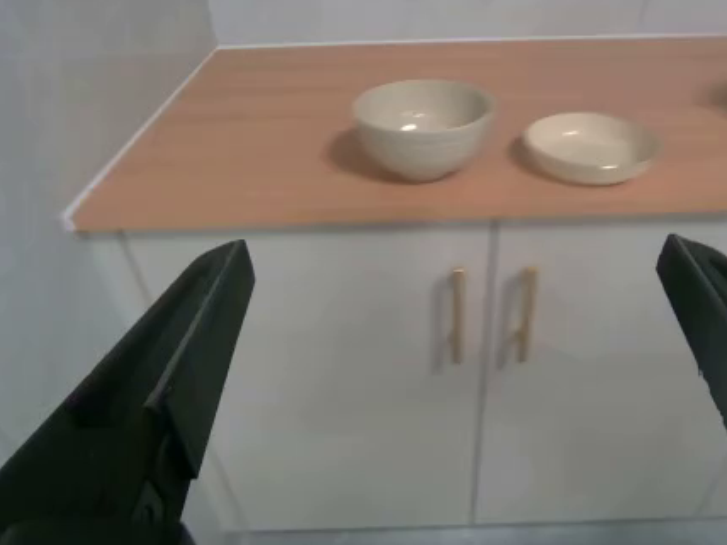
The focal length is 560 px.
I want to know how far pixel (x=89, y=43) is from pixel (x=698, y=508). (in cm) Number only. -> 111.9
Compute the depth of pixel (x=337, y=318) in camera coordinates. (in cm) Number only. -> 63.9
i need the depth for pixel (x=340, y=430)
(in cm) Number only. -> 77.7
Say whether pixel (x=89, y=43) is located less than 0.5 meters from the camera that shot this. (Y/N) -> N.
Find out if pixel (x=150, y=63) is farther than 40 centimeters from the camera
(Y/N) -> Y.
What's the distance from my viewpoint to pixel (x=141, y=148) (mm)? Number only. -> 660
